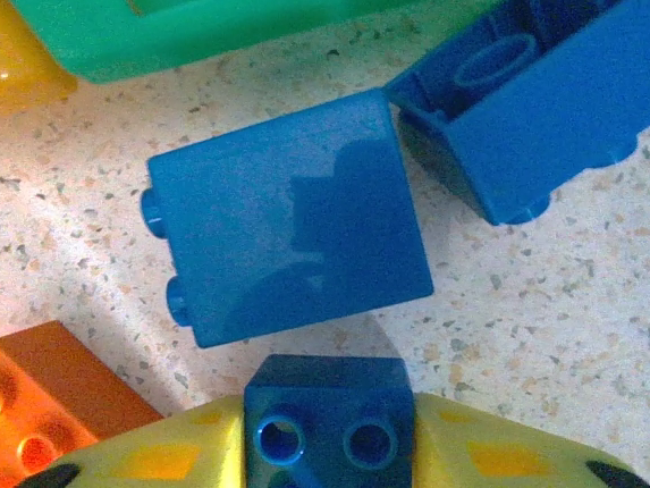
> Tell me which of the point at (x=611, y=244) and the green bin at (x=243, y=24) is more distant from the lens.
It's the point at (x=611, y=244).
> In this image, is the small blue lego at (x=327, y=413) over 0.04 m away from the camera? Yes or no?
Yes
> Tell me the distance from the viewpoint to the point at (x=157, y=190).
Roughly 0.069 m from the viewpoint.
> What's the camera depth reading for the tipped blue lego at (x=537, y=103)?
About 0.060 m from the camera.
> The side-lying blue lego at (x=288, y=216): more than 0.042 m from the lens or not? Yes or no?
Yes
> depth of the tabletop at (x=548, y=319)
Depth: 0.094 m.
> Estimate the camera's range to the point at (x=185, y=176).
I'd estimate 0.068 m.
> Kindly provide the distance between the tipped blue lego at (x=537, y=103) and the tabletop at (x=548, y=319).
Looks like 0.052 m.
